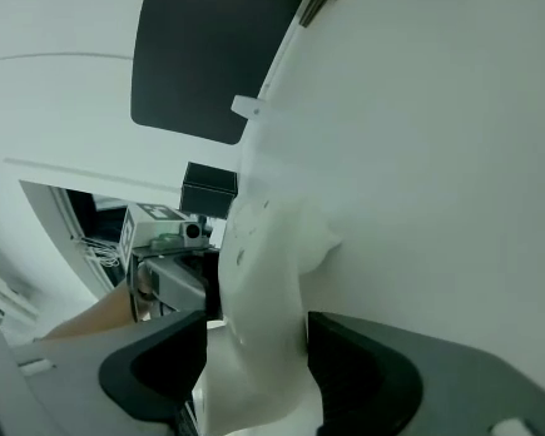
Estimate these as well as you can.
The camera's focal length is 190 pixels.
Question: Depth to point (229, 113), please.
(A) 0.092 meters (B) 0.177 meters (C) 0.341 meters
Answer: (C)

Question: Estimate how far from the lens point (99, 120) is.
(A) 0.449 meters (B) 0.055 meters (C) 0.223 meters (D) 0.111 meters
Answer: (A)

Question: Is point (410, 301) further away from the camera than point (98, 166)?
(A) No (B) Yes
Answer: (A)

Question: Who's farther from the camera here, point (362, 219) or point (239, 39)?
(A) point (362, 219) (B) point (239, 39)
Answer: (B)

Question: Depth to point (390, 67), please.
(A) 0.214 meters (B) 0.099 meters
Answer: (B)

